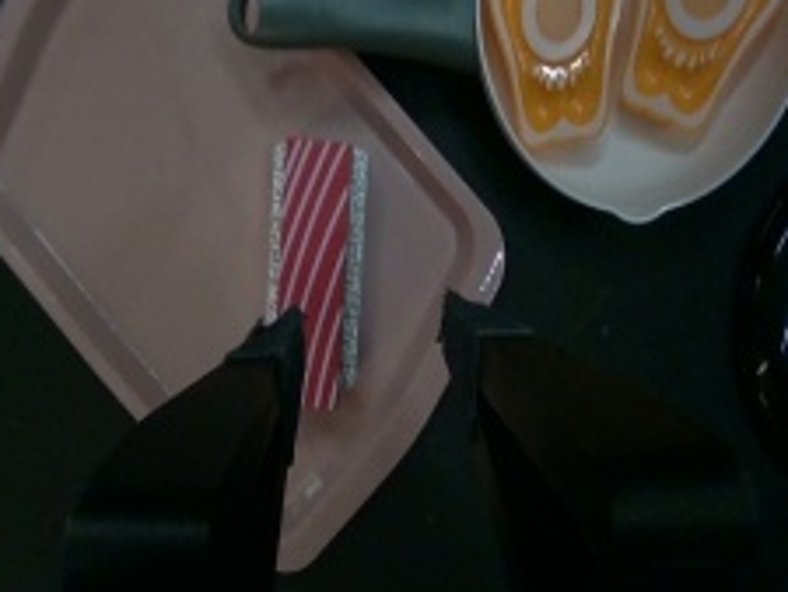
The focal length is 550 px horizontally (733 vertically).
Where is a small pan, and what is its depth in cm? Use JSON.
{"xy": [632, 8], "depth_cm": 19.5}
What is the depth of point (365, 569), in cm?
25.0
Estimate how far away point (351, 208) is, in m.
0.215
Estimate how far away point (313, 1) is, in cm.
19.4
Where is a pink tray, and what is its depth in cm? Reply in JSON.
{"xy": [106, 148], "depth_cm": 24.8}
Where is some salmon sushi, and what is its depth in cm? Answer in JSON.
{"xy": [323, 225], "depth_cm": 21.4}
